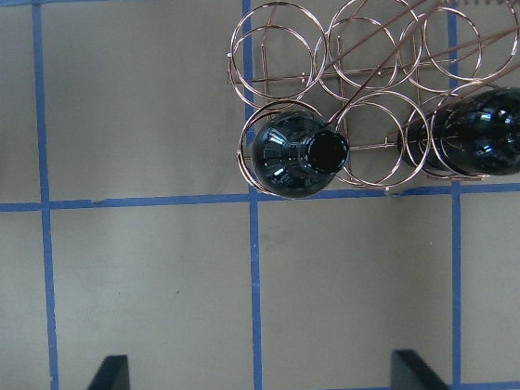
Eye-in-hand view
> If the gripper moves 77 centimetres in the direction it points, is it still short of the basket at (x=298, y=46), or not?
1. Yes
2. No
2.
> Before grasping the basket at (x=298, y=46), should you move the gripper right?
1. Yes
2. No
1.
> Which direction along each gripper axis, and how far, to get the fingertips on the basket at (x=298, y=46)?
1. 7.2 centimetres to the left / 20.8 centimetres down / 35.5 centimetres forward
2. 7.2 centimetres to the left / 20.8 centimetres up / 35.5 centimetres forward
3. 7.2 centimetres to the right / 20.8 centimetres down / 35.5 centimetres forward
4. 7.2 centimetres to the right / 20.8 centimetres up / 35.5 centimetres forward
4.
